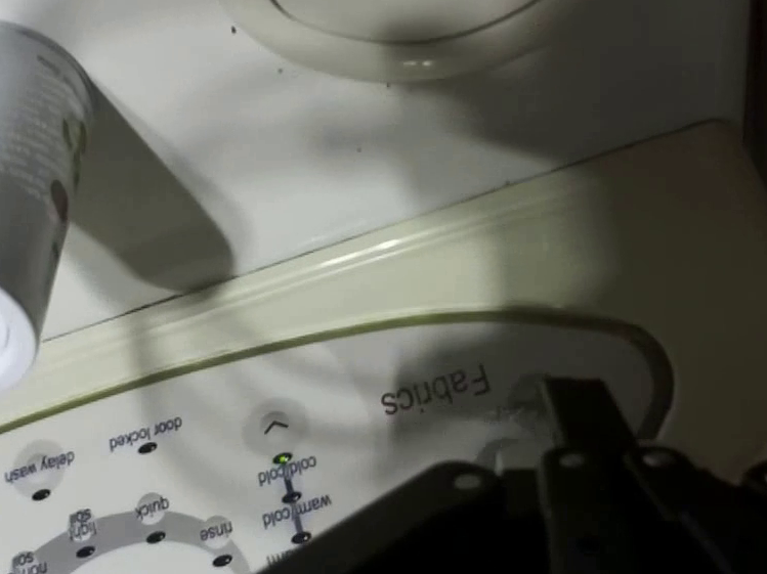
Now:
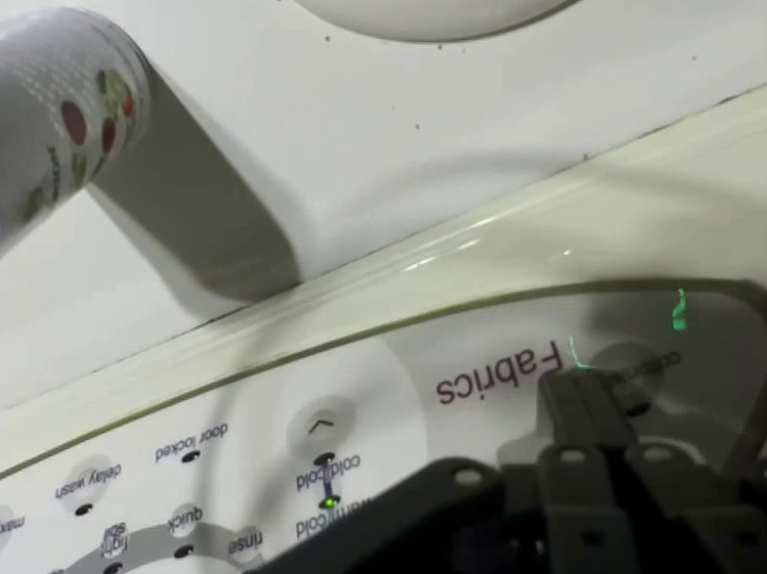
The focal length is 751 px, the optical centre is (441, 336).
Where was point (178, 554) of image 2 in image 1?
[151, 539]
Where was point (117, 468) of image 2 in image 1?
[69, 455]
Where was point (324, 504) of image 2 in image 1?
[286, 499]
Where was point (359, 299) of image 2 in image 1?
[299, 301]
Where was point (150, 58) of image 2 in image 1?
[91, 76]
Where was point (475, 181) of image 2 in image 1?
[407, 197]
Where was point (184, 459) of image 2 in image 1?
[141, 450]
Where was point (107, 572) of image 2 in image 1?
[79, 554]
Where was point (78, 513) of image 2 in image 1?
[35, 498]
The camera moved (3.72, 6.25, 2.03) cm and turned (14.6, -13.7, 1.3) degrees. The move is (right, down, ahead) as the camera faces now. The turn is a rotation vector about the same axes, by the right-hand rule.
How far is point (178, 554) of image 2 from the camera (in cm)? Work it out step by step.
In image 1: (151, 539)
Lens distortion: small
Corrected for the turn = (151, 539) rotated by (-14.6, 13.7, -1.3) degrees = (331, 749)
Parallax in y = 749 - 554 = 195 px
Pixels from centre = 749 - 336 = 413 px
Depth = (focal length · move down - pixels from centre · move ahead) / parallax = (751 · 6.25 - 413 · 2.03) / 195 = (4693.75 - 838.39) / 195 = 3855.36 / 195 = 19.8 cm
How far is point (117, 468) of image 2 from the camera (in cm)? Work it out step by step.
In image 1: (69, 455)
Lens distortion: small
Corrected for the turn = (69, 455) rotated by (-14.6, 13.7, -1.3) degrees = (259, 652)
Parallax in y = 652 - 468 = 184 px
Pixels from centre = 652 - 336 = 316 px
Depth = (focal length · move down - pixels from centre · move ahead) / parallax = (751 · 6.25 - 316 · 2.03) / 184 = (4693.75 - 641.48) / 184 = 4052.27 / 184 = 22.0 cm
